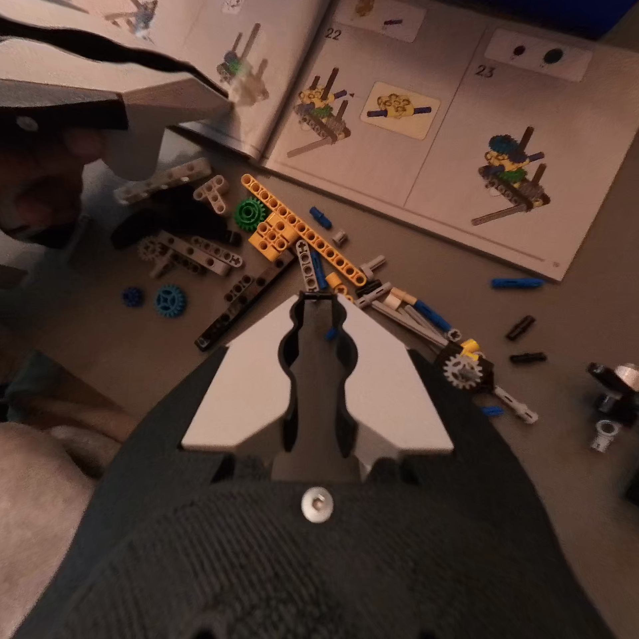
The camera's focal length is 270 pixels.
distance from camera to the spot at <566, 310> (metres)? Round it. ~0.15 metres
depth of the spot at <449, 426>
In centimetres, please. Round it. ~7 centimetres
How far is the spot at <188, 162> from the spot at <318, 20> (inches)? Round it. ~5 inches
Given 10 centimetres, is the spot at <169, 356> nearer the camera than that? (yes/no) no
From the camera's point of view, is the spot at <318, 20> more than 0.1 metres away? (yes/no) yes
